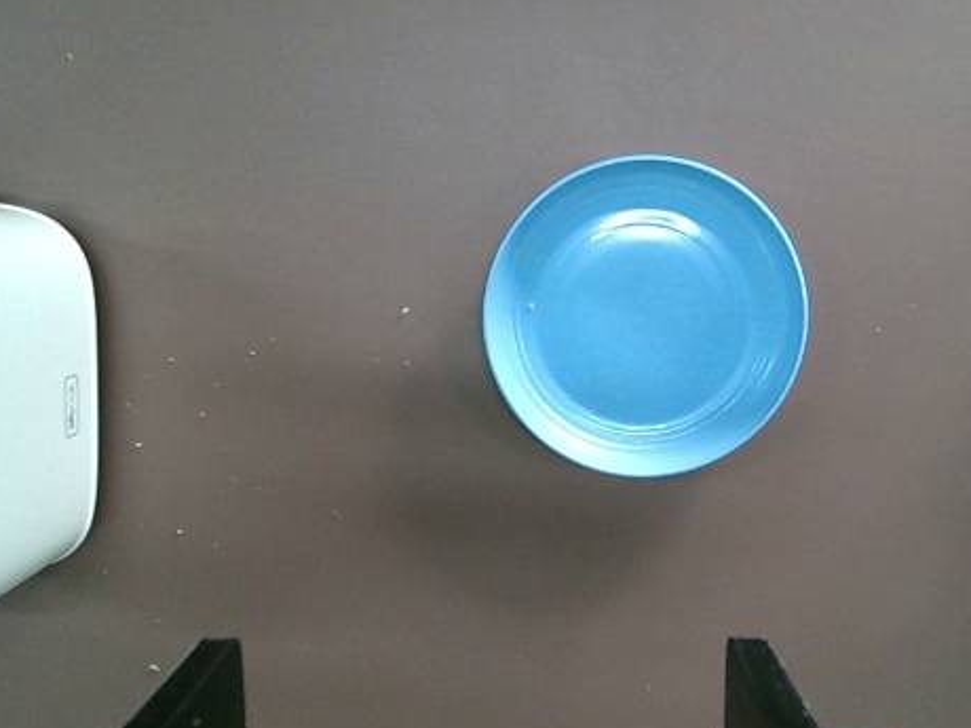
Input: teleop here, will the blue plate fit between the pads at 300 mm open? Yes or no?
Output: yes
